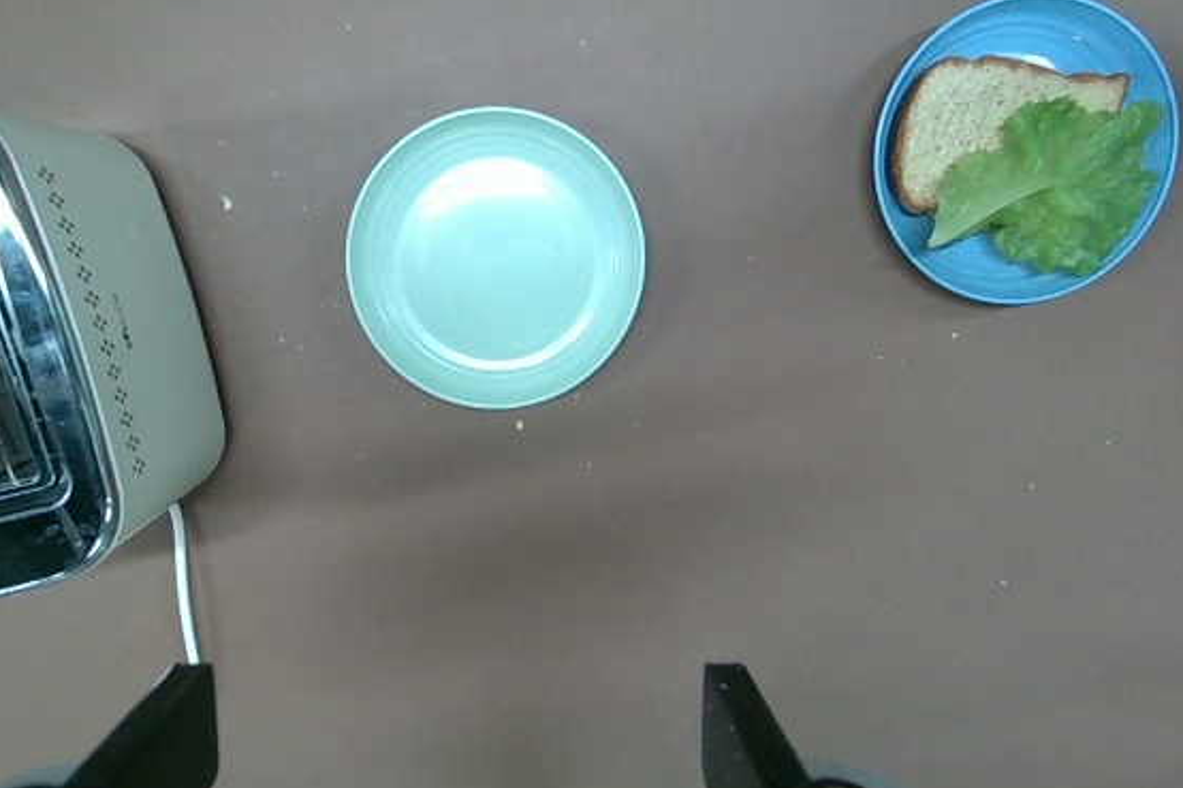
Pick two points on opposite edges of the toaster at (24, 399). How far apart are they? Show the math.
Physical size ≈ 24.1 cm
Opposite edges: (24, 120), (24, 588)
Size in pixels = 588 - 120 = 468 px
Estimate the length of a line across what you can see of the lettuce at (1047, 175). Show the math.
Physical size ≈ 10.9 cm
Opposite edges: (1029, 263), (1065, 96)
Size in pixels = √((1065 - 1029)² + (263 - 96)²) = 171 px
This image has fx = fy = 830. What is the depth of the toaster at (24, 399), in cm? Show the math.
Depth = focal length × physical size / size in pixels = 830 × 24.1 / 468 = 42.7 cm
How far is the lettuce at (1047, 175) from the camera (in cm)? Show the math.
Depth = focal length × physical size / size in pixels = 830 × 10.9 / 171 = 52.9 cm
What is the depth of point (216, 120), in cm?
55.8
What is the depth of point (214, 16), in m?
0.547
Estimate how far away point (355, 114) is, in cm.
55.7
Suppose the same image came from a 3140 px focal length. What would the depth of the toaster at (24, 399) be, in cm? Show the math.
Depth = focal length × physical size / size in pixels = 3140 × 24.1 / 468 = 161.7 cm
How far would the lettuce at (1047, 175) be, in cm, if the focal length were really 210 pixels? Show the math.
Depth = focal length × physical size / size in pixels = 210 × 10.9 / 171 = 13.4 cm
